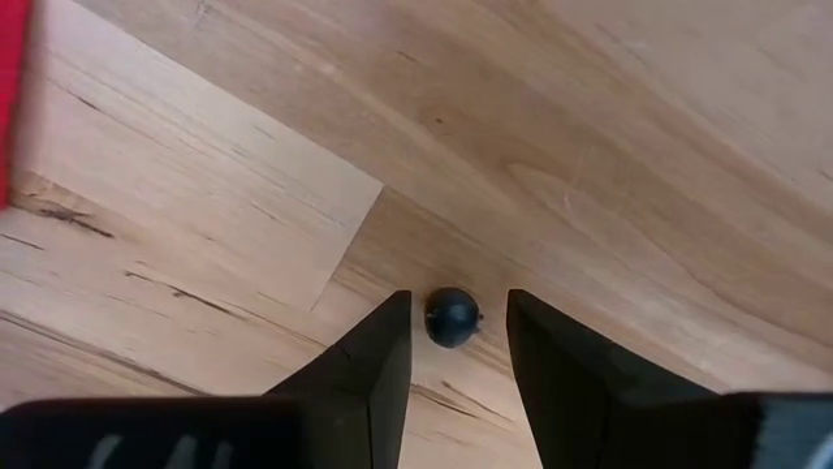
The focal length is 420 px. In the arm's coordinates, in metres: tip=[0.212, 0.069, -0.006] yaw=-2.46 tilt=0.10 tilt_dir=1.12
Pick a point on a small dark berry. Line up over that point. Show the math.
Small dark berry: at (453, 317)
Spot straight below the gripper: (465, 300)
Error right in the image ≈ -0.003 m
Error up in the image ≈ -0.004 m
Image right, in the arm's axes = (cos(yaw), sin(yaw)) = (cos(-2.46), sin(-2.46)) = (-0.777, -0.630)
Image up, in the arm's axes = (-sin(yaw), cos(yaw)) = (0.630, -0.777)
Move = error right × image right + error up × image up = -0.003 × (-0.777, -0.630) + (-0.004) × (0.630, -0.777) = (0.000, 0.005) m
New position = tip + move = (0.212, 0.069) + (0.000, 0.005) = (0.212, 0.074) m
Length of the move = √(0.000² + 0.005²) = 0.005 m
Lined up to begin with (within 0.02 m)? 0.005 < 0.02, so yes
